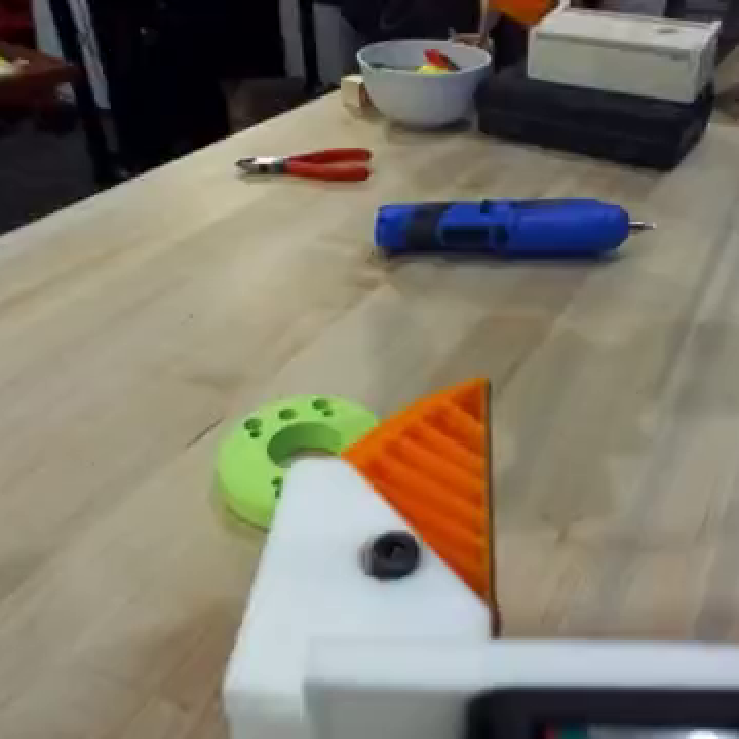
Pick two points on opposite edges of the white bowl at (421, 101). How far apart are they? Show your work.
Physical size ≈ 12.4 cm
Edges: (366, 83), (479, 83)
Size in the image = 479 − 366 = 113 px
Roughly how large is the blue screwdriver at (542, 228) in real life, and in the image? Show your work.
Physical size ≈ 24.1 cm
Edges: (376, 228), (649, 228)
Size in the image = 649 − 376 = 273 px
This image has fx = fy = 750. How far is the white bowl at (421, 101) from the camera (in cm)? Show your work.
Depth = focal length × physical size ÷ size in the image = 750 × 12.4 ÷ 113 = 82.3 cm
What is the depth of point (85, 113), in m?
2.52
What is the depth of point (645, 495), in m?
0.40
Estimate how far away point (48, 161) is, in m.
3.06
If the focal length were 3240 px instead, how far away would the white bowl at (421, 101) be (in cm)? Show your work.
Depth = focal length × physical size ÷ size in the image = 3240 × 12.4 ÷ 113 = 355.5 cm
